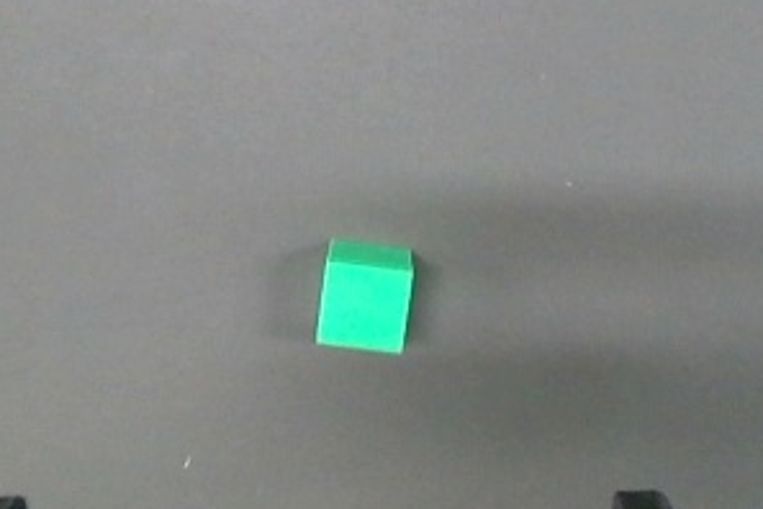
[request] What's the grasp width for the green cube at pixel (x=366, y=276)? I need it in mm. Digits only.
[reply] 35
